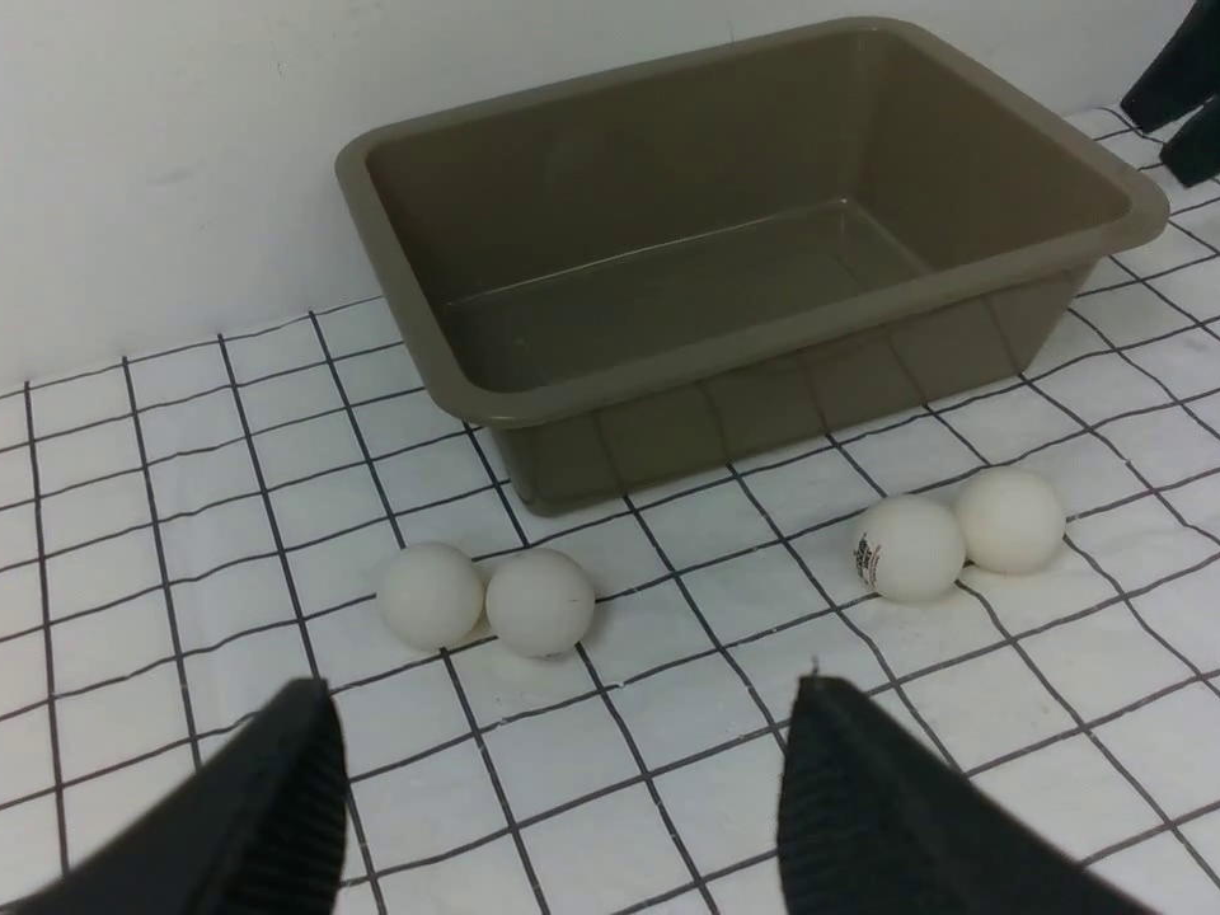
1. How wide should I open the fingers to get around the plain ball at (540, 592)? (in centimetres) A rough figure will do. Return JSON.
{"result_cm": 4}
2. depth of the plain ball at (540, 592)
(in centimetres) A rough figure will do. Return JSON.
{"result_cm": 42}
